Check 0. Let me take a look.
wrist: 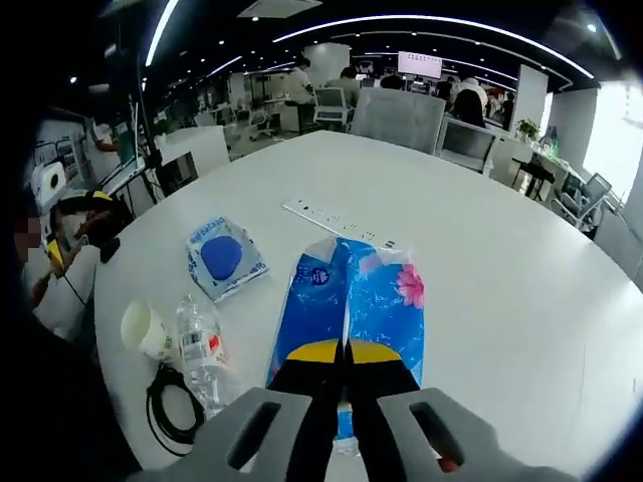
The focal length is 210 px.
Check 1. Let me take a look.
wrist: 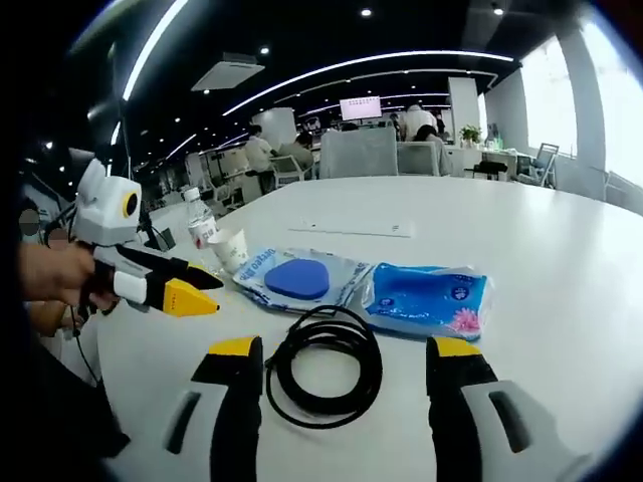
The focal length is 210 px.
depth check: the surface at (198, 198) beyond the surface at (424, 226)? No.
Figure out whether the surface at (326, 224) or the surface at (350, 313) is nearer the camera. The surface at (350, 313).
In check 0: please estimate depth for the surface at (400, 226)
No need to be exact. Approximately 43 centimetres.
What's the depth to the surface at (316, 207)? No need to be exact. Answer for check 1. Approximately 67 centimetres.
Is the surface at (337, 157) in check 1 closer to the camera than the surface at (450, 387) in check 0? No.
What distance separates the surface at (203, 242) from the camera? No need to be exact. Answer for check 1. Approximately 35 centimetres.
